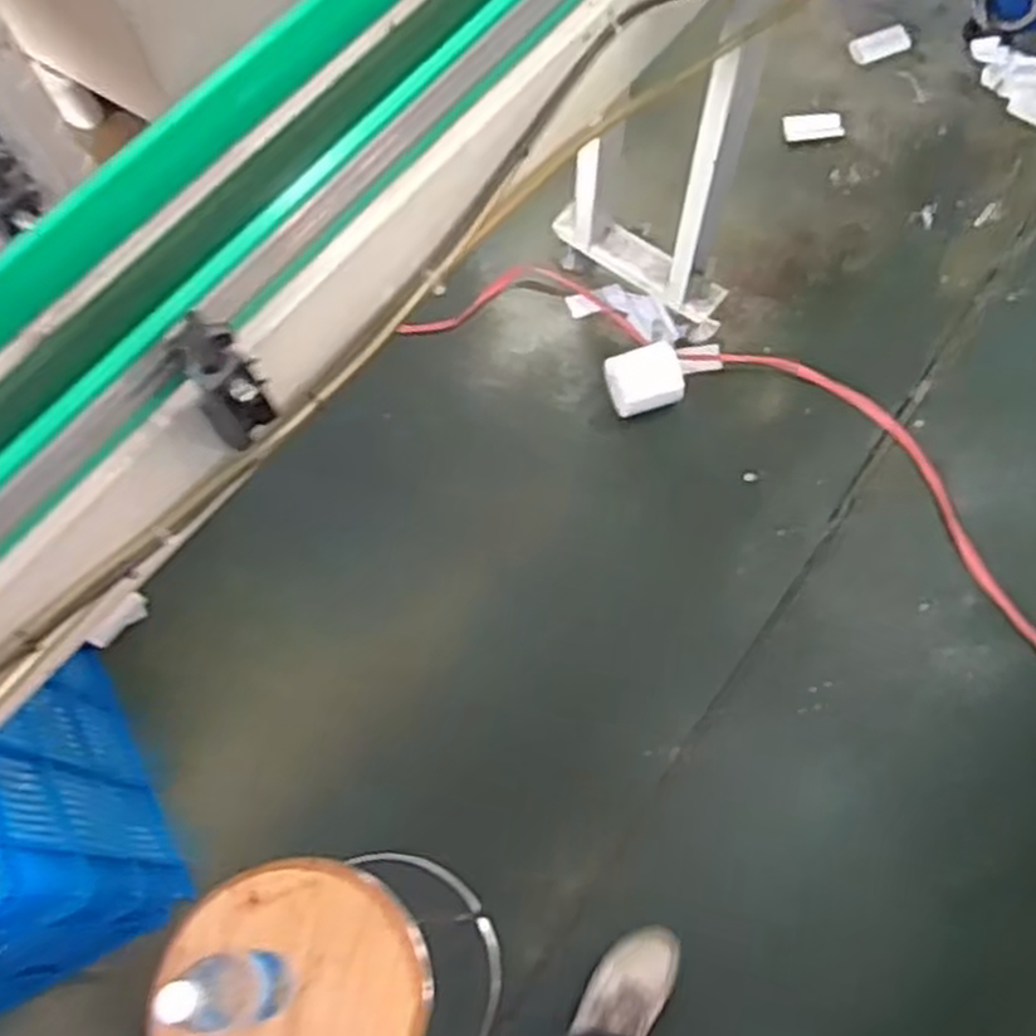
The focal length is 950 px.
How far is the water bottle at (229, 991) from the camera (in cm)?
86.8
